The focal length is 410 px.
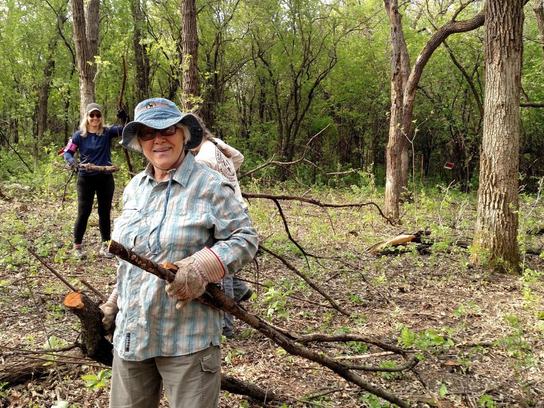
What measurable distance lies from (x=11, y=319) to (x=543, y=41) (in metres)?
16.5

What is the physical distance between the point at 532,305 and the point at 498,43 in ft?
11.6

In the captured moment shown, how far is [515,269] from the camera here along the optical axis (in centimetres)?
604

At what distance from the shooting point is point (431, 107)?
20036mm

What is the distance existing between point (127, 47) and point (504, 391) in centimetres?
1592

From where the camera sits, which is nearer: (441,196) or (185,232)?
(185,232)

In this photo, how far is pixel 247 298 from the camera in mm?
3741

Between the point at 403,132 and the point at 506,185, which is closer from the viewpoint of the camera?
the point at 506,185

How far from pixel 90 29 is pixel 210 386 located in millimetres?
9852

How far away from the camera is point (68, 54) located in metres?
16.4

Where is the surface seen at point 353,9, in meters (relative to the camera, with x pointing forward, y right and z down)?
(18.26, 3.51, -8.49)

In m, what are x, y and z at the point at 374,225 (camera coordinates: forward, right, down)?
(9.08, 2.20, 0.46)

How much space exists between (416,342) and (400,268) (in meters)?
2.56

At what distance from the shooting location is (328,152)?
22.0 metres

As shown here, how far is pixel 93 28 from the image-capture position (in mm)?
9326

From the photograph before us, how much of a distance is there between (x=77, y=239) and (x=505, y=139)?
6180mm

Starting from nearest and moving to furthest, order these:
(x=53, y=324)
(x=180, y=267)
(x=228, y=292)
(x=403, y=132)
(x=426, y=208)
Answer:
1. (x=180, y=267)
2. (x=228, y=292)
3. (x=53, y=324)
4. (x=426, y=208)
5. (x=403, y=132)

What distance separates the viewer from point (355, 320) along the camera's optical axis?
14.6 ft

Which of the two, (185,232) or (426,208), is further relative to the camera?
(426,208)

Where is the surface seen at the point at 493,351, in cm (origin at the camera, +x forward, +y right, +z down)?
(380, 195, 131)

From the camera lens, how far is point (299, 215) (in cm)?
966

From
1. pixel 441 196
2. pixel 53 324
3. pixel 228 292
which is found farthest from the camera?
pixel 441 196

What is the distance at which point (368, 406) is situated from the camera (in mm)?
2935
